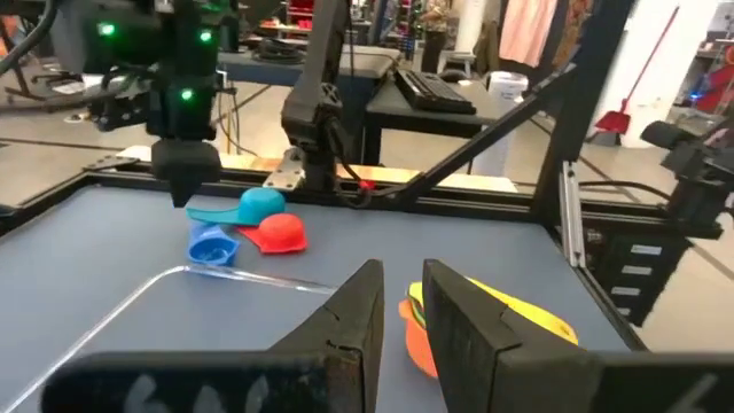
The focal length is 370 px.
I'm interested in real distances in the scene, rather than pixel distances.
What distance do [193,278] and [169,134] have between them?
0.158 meters

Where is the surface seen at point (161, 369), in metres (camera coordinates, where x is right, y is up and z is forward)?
(-0.020, -0.015, 0.035)

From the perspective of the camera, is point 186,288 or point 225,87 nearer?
point 186,288

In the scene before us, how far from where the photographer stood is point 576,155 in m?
0.523

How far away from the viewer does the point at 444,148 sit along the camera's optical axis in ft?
8.461

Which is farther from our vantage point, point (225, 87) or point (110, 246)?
point (225, 87)

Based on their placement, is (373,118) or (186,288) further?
(373,118)

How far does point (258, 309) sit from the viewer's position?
0.376 m

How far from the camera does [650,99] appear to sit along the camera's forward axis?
3.455 meters

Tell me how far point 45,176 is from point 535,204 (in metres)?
3.047

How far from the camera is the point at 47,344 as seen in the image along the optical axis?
1.042 feet

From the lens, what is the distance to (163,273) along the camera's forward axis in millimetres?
412

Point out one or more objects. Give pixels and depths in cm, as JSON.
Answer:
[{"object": "keyboard", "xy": [436, 88], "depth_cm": 99.0}]

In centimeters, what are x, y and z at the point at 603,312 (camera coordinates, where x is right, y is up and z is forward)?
(26.1, -11.5, 41.2)

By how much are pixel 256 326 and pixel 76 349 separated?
14.9 cm

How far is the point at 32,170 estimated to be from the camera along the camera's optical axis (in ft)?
8.201

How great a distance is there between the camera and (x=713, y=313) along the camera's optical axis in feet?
5.466

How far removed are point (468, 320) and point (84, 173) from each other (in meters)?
0.694
